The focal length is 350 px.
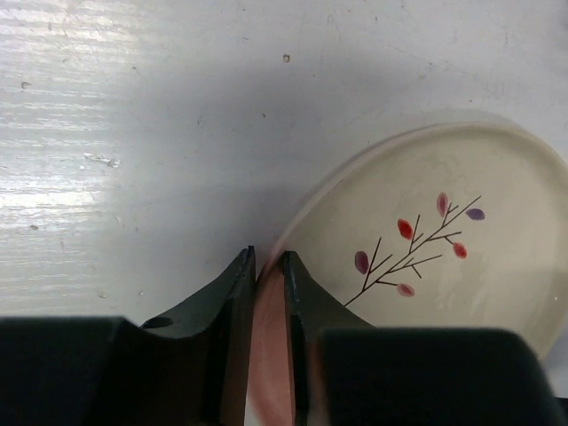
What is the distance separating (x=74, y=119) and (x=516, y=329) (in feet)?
0.84

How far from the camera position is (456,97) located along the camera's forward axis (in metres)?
0.15

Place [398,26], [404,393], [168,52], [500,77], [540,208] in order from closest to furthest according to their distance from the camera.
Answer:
[404,393]
[168,52]
[398,26]
[500,77]
[540,208]

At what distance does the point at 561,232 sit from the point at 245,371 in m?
0.19

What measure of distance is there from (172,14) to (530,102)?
0.17m

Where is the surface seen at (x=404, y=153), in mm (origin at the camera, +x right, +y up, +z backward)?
(52, 27, -149)

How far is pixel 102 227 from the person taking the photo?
12.7 cm

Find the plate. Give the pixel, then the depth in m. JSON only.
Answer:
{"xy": [461, 222], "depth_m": 0.170}

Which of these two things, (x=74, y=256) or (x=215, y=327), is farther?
(x=74, y=256)

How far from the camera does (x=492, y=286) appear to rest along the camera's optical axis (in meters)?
0.19

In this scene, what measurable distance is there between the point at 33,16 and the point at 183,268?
95 mm

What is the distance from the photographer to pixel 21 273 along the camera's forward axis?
0.12 meters

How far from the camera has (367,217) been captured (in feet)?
0.51

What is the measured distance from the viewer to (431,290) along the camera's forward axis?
0.18m

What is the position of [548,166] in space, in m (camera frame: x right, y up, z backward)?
(0.135, 0.025, -0.175)

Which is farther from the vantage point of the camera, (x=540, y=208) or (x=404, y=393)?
(x=540, y=208)

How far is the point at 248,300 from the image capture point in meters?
0.12

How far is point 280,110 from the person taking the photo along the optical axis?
133mm
